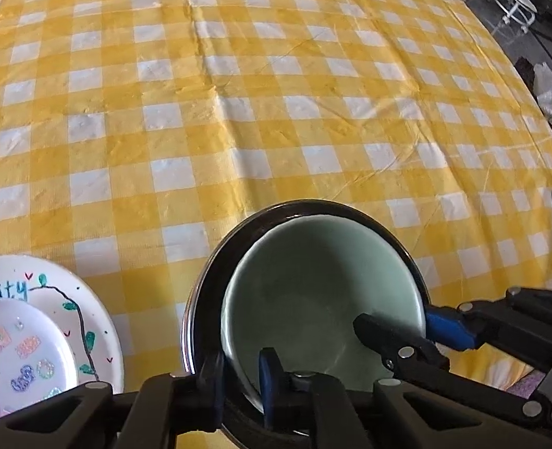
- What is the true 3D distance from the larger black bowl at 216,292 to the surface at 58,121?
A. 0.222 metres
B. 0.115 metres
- A
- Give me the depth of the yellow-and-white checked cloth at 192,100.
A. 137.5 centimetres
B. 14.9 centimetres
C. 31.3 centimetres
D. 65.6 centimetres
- C
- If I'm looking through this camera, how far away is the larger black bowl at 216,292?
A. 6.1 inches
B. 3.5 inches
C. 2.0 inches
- A
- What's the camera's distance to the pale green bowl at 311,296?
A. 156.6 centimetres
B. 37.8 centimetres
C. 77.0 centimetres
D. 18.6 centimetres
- D
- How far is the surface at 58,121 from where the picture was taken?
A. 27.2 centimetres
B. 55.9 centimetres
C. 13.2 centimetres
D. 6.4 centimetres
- A
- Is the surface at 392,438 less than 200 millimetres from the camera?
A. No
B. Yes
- B
